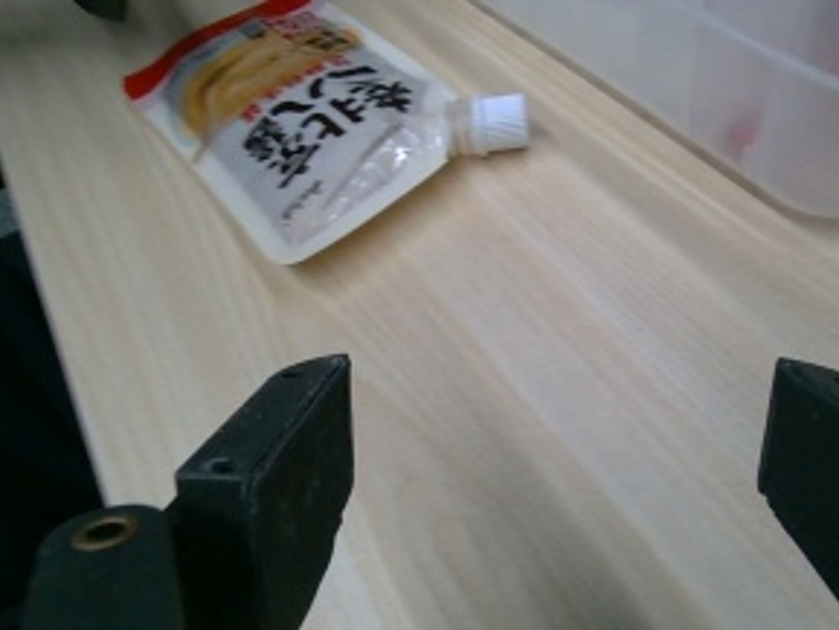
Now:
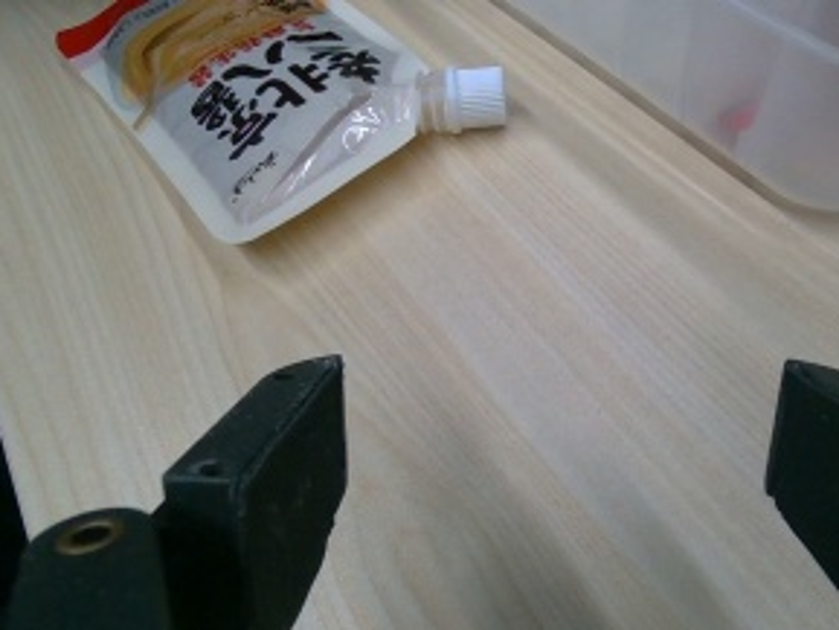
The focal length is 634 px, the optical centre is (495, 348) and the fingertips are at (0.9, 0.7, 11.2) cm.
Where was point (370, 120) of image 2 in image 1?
[404, 148]
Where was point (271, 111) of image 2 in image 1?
[315, 143]
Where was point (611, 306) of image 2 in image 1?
[627, 310]
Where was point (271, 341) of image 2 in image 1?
[320, 349]
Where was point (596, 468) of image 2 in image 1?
[615, 458]
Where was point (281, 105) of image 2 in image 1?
[324, 137]
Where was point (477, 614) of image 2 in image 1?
[509, 588]
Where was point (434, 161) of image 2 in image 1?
[463, 181]
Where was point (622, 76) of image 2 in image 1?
[635, 98]
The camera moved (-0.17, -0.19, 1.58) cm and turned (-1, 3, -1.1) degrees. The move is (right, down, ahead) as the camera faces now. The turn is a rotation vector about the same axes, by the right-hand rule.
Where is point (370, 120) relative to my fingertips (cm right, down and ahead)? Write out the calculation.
Match in image 1: (404, 148)
Lens distortion: small, but there's too little parallax to triangulate reliably
Depth: about 18.7 cm
Right of the camera = (x - centre x) * depth / focal length = (370 - 495) * 18.7 / 634 = -3.7 cm
Down from the camera = (y - centre y) * depth / focal length = (120 - 348) * 18.7 / 634 = -6.7 cm
From the fingertips = (right, down, depth) - fingertips = (-3.7, -6.7, 18.7) - (0.9, 0.7, 11.2) = (-4.6, -7.4, 7.5) cm
Between the fingers? no
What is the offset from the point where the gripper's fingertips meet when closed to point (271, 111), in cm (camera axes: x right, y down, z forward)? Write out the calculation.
Match in image 1: (315, 143)
Lens distortion: small, but there's too little parallax to triangulate reliably
Depth: about 18.9 cm
Right of the camera = (x - centre x) * depth / focal length = (271 - 495) * 18.9 / 634 = -6.7 cm
Down from the camera = (y - centre y) * depth / focal length = (111 - 348) * 18.9 / 634 = -7.1 cm
From the fingertips = (right, down, depth) - fingertips = (-6.7, -7.1, 18.9) - (0.9, 0.7, 11.2) = (-7.6, -7.8, 7.7) cm
Between the fingers? no
